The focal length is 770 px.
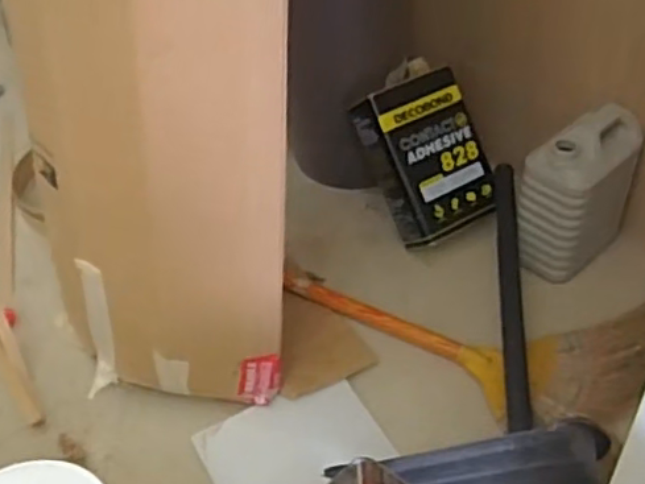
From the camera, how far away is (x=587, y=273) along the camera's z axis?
115.1 cm

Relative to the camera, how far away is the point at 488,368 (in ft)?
3.374

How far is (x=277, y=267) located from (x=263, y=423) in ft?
0.751

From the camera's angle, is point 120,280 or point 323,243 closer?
point 120,280

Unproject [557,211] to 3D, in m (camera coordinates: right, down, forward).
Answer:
(0.335, -0.043, 1.085)

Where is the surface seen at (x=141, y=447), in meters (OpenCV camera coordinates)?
(-0.236, 0.272, 1.024)

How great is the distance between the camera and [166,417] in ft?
3.453

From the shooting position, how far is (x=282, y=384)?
1.044 metres

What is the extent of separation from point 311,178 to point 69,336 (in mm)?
474

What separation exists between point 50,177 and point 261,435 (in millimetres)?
420

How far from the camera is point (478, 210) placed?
120.1cm

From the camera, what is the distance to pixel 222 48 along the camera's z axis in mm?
771

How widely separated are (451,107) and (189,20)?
1.838 feet

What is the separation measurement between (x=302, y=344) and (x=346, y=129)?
390mm

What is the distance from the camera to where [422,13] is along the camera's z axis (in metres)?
1.404

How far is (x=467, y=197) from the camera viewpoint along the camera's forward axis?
1.202 metres

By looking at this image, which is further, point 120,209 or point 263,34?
point 120,209

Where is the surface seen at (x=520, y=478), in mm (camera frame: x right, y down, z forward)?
(216, 258, 825)

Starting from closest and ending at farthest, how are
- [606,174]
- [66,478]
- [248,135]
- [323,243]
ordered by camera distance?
[66,478] < [248,135] < [606,174] < [323,243]

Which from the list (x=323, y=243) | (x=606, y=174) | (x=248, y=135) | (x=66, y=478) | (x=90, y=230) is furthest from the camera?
(x=323, y=243)

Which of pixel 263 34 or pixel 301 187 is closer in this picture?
pixel 263 34

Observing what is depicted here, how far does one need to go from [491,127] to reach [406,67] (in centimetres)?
24.9

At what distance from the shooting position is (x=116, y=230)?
916mm
